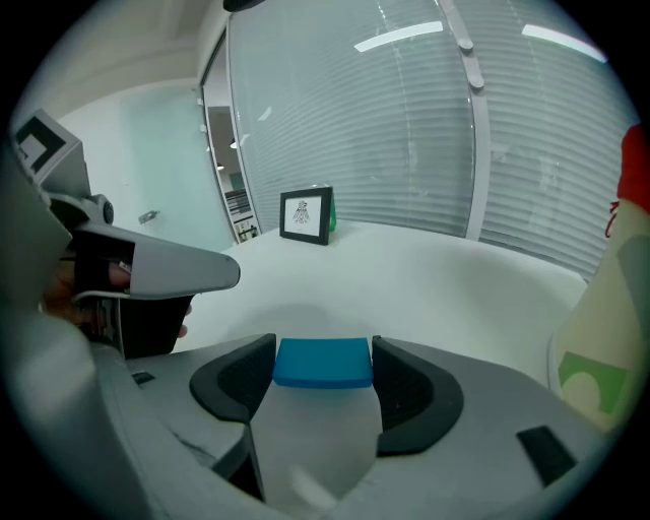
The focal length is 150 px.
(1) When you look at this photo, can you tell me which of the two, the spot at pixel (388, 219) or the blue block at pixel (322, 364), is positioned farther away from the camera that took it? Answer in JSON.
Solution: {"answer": "spot at pixel (388, 219)"}
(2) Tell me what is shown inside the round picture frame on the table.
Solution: The frame on the table is rectangular, not round, and it holds a dark drawing on a white background.
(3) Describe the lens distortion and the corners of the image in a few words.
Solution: Fisheye distortion with black corners
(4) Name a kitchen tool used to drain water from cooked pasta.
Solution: A colander
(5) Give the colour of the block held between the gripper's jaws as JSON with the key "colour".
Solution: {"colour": "blue"}
